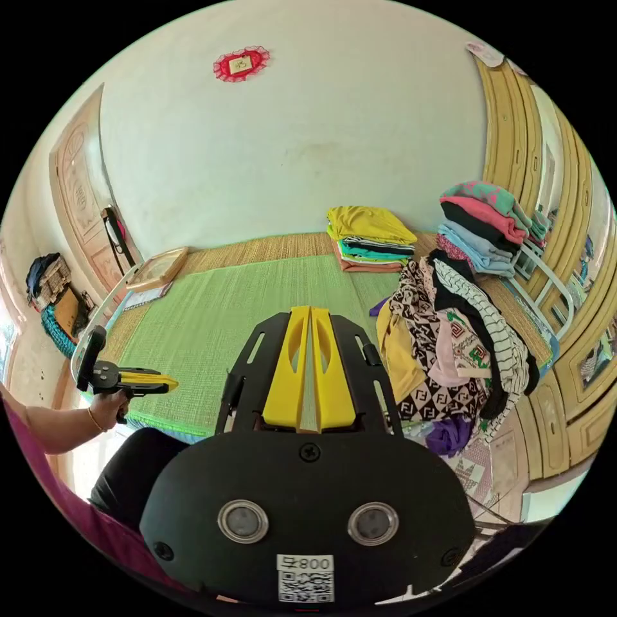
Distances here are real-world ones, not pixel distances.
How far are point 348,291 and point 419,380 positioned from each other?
37.0cm

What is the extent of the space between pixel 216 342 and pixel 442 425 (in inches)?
24.96

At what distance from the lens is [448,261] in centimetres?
51.6

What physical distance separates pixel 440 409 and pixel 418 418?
2.11 inches

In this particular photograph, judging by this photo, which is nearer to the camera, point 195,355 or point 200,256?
point 195,355

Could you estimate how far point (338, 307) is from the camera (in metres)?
0.565

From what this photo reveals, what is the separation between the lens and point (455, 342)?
1.035 ft

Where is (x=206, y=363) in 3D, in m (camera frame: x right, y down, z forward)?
(-0.295, 0.149, 0.464)

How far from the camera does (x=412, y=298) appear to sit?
0.422m

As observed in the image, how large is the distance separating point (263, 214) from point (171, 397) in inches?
36.29

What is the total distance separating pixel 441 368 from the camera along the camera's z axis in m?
0.302

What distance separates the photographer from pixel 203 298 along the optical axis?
2.173 ft

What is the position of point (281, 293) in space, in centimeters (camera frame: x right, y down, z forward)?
(-9.5, -6.7, 63.8)

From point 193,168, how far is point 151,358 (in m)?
0.917

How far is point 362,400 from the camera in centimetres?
6.4

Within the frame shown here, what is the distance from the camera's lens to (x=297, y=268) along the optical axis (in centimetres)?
73.2

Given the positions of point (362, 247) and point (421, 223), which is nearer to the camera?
point (362, 247)

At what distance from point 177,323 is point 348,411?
73.1cm

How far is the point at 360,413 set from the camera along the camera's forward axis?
2.40 inches

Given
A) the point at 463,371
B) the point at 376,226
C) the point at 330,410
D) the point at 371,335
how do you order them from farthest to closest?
the point at 376,226 → the point at 371,335 → the point at 463,371 → the point at 330,410

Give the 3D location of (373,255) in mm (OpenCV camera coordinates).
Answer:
(245, -213, 632)

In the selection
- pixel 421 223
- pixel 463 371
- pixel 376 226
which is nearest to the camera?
pixel 463 371
